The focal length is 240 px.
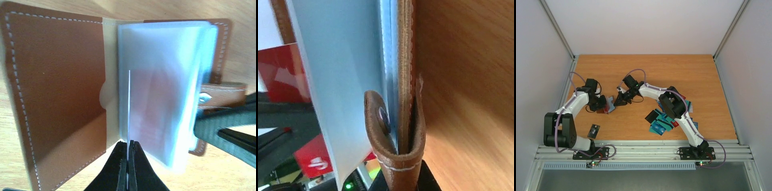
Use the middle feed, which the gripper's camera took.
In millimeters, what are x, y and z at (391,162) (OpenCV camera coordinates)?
(2, 17, 62)

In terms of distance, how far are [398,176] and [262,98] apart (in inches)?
3.64

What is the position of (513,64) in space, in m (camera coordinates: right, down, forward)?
(0.043, -0.011, 0.080)

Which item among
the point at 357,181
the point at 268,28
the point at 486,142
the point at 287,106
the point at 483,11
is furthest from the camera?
the point at 268,28

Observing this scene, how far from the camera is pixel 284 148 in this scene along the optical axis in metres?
0.13

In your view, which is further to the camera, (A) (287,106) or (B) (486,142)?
(A) (287,106)

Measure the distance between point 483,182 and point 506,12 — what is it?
0.08 meters

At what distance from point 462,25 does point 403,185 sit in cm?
6.6

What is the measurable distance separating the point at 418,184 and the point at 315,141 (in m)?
0.08

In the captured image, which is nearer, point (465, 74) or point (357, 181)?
point (465, 74)

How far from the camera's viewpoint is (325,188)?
353 mm

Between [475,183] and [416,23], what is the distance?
0.09 metres

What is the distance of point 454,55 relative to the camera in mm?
104

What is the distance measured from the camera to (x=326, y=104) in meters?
0.11

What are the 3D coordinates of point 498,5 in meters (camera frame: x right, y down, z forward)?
(0.038, -0.030, 0.078)

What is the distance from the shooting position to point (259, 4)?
16.80 inches

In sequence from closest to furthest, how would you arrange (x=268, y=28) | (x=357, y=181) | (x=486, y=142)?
(x=486, y=142) → (x=357, y=181) → (x=268, y=28)

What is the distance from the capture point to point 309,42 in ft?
0.32

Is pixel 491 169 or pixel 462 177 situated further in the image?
pixel 462 177

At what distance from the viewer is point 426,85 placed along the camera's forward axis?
133 millimetres

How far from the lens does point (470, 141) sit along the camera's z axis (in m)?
0.11

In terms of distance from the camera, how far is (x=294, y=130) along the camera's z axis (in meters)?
0.13
